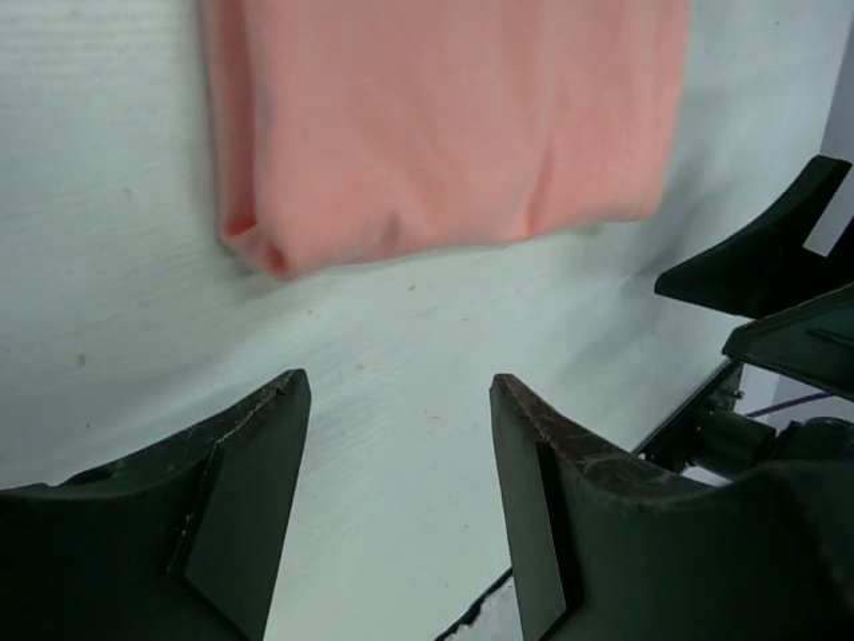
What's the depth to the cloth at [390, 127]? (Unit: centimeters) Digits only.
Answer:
15.9
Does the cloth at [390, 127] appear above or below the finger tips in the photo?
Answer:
above
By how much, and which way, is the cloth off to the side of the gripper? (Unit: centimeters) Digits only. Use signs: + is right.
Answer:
-0.3
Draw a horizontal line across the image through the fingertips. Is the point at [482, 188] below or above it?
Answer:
above
